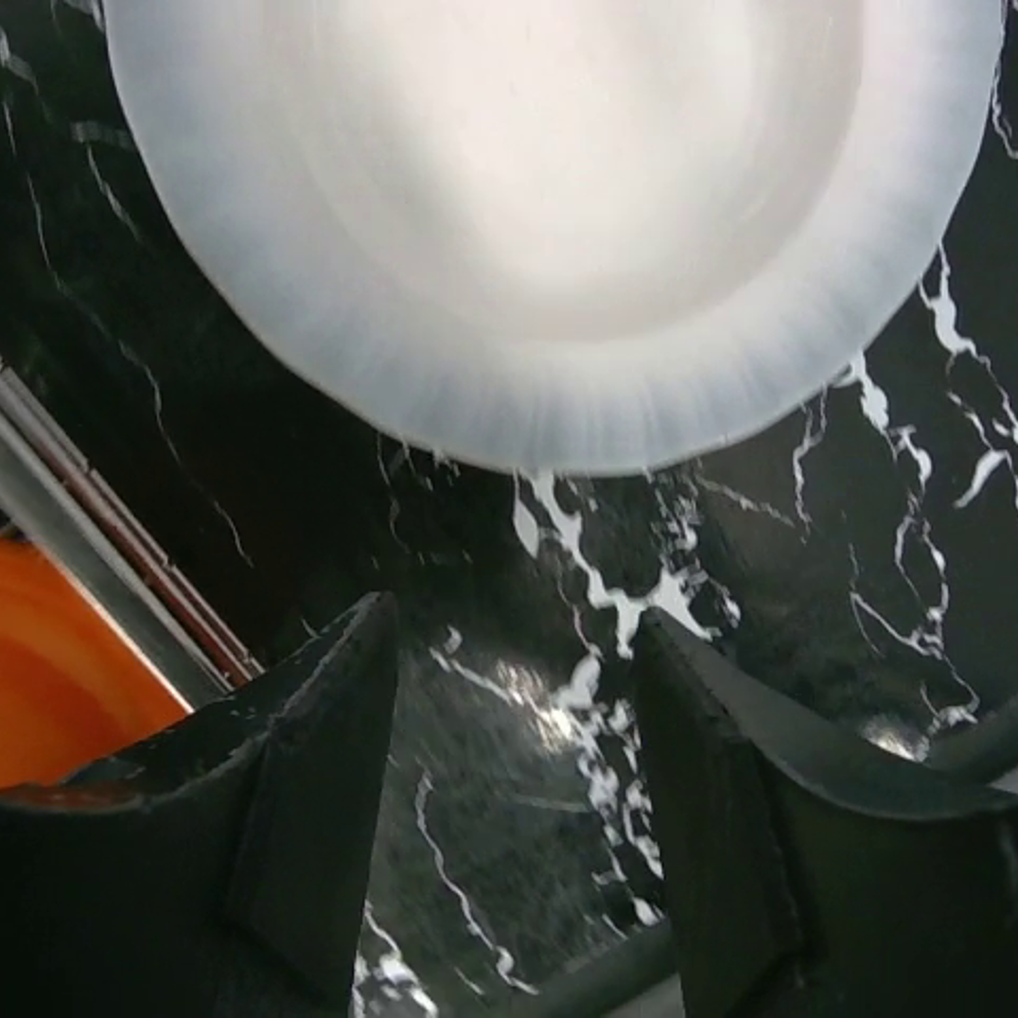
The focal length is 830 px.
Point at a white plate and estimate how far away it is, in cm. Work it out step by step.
Location: (560, 234)
Edges: (181, 236), (940, 236)
Apparent span = 940 - 181 = 759 px
Actual span: about 18.4 cm
Depth = focal length * actual span / apparent span = 830 * 18.4 / 759 = 20.1 cm
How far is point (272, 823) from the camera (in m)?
0.081
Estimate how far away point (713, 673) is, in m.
0.109
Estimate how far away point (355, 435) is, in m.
0.234
